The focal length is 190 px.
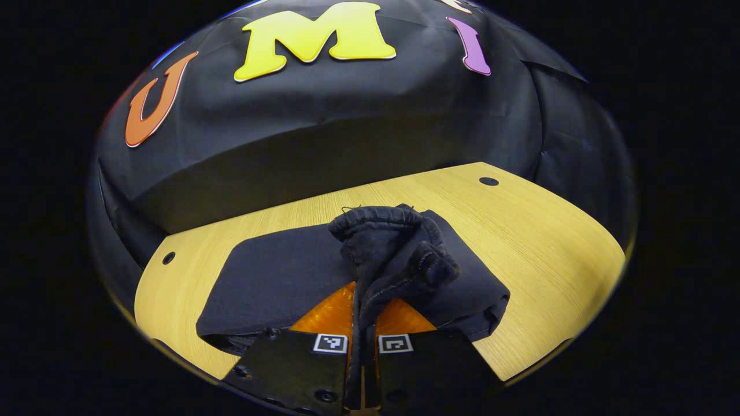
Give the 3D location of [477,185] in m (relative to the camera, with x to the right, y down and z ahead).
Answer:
(0.257, -0.071, 0.384)

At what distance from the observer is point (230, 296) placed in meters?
0.154

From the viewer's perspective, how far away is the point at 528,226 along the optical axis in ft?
0.789

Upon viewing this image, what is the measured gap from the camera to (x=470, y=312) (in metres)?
0.122

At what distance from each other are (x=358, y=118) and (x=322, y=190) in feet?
0.657

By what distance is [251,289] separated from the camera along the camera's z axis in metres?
0.170

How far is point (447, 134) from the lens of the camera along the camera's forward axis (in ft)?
1.348

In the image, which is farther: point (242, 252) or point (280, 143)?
point (280, 143)

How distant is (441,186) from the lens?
39.4cm

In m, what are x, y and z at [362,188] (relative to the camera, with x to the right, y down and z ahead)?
(-0.015, -0.061, 0.428)

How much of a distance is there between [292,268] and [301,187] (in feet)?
0.793

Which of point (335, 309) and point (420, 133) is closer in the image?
point (335, 309)

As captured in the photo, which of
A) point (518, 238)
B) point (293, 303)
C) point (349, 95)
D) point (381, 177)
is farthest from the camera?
point (381, 177)

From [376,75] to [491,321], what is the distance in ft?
1.534

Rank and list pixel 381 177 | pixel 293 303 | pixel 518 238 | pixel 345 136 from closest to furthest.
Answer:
pixel 293 303 < pixel 518 238 < pixel 345 136 < pixel 381 177

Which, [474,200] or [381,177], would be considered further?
[381,177]

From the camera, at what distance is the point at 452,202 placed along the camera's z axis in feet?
1.097

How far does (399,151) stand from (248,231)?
1.263ft

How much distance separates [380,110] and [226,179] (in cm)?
36.4

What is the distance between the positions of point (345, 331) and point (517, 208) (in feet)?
1.273

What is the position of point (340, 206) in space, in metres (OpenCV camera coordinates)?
(-0.057, -0.011, 0.367)

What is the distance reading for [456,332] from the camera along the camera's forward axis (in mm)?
66

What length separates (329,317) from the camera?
96 millimetres
